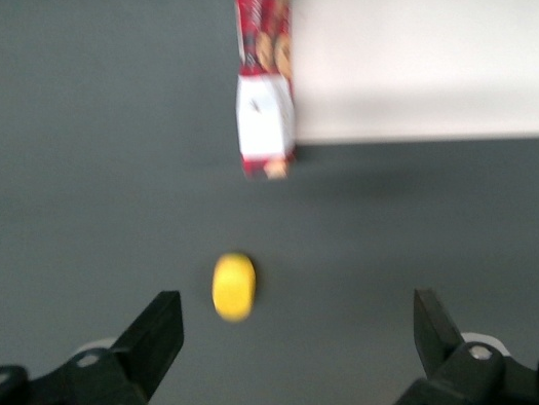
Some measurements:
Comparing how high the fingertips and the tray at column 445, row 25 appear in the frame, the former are lower.
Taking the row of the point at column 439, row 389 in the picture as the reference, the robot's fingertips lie above it.
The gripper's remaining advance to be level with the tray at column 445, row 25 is 11.3 inches.
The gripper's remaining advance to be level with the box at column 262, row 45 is 9.8 inches.
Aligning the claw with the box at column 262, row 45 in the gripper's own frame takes 1.8 inches to the left and 5.0 inches up.
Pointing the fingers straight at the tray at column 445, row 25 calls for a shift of 5.6 inches to the right and 6.1 inches up.
